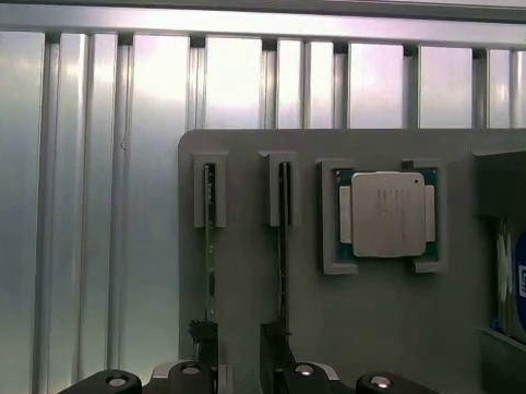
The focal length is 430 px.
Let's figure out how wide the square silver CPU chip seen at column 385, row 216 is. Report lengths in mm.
37
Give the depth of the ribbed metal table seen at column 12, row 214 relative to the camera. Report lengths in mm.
230
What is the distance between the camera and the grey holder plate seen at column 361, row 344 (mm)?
226
